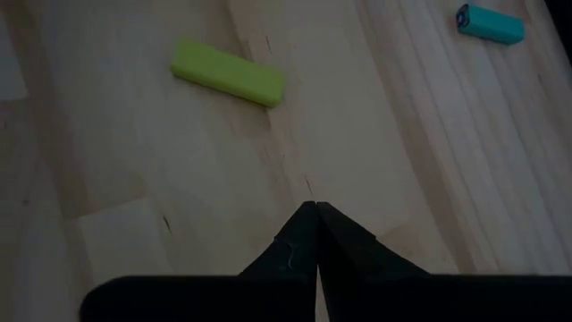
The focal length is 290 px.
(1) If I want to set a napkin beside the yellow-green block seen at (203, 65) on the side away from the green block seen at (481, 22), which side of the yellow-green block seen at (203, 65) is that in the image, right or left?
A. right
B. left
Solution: B
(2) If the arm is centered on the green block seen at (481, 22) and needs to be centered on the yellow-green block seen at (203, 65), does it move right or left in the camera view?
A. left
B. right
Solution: A
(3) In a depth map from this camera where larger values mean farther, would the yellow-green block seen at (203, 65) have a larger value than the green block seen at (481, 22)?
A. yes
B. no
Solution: B
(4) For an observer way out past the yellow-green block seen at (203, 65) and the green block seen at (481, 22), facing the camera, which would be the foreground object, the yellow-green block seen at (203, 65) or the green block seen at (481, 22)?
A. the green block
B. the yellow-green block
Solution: A
